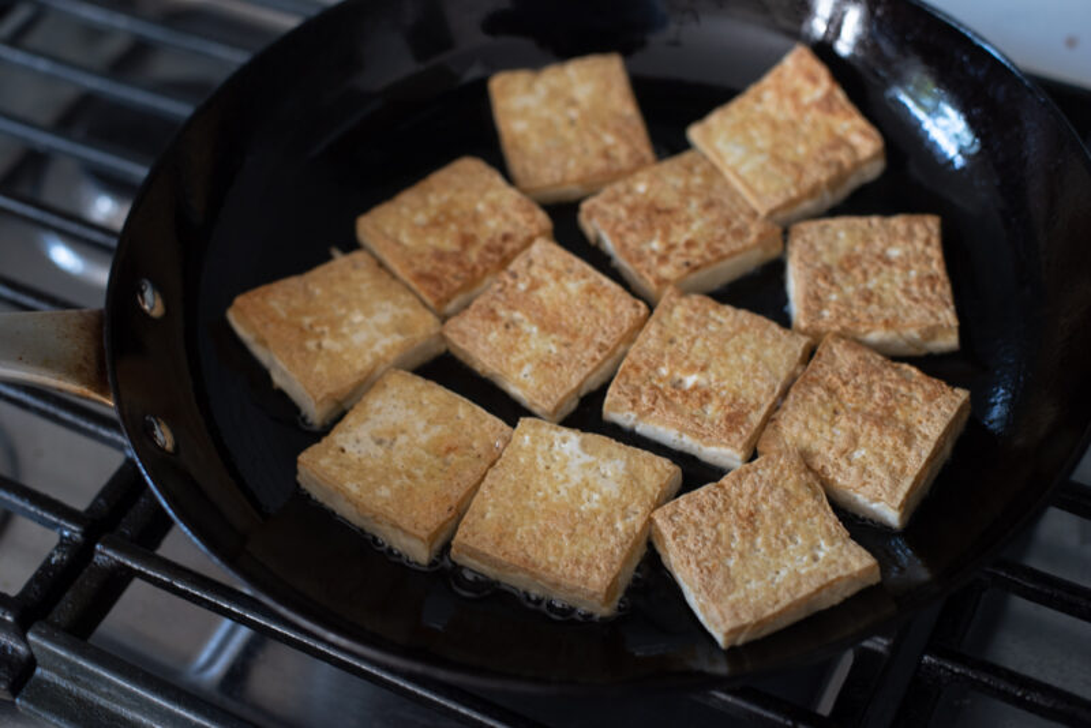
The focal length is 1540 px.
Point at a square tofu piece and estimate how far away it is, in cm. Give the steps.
Location: (758, 550)
Edges: (652, 541), (873, 558)
Size in the image = √((873 - 652)² + (558 - 541)²) = 222 px
True size ≈ 5.6 cm
Depth = focal length × true size / size in the image = 1540 × 5.6 / 222 = 38.8 cm
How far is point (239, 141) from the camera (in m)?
0.47
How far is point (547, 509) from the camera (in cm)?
40.4
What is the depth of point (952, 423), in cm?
41.0
